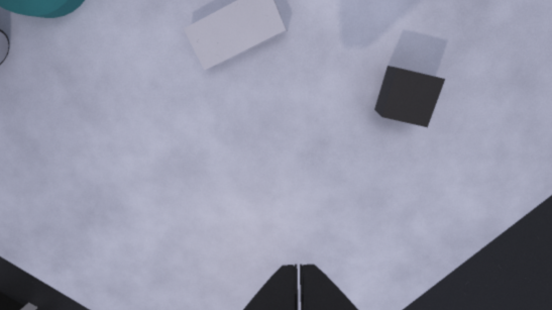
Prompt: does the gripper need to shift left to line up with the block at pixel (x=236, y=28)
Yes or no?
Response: yes

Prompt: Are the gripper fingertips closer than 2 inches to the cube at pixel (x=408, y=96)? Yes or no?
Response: no

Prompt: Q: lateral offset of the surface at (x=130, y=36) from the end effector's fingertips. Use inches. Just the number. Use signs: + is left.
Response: 5.0

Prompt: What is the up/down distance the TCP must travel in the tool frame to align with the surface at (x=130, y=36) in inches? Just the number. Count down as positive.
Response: -4.2

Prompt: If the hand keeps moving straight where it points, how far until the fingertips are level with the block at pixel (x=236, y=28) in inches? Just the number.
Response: 5.2

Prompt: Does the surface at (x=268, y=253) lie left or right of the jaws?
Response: left

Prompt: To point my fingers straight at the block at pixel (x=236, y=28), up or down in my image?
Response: up

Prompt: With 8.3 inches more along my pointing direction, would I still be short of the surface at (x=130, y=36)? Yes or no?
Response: no

